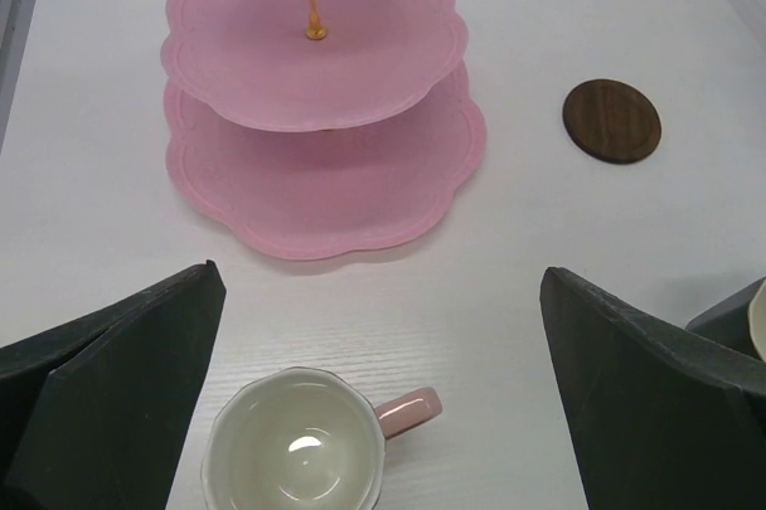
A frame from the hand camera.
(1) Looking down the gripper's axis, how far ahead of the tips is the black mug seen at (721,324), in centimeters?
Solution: 8 centimeters
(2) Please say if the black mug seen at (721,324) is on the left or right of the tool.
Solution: right
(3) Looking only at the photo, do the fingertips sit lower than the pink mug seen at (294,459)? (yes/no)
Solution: no
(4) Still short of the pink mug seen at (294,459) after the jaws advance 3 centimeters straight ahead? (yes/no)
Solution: no
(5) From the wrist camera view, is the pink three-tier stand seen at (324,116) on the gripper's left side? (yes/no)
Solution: yes
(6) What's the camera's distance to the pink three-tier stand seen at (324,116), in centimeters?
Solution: 32 centimeters
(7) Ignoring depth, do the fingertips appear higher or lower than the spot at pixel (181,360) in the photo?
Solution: higher
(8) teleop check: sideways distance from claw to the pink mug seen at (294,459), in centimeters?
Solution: left by 6 centimeters
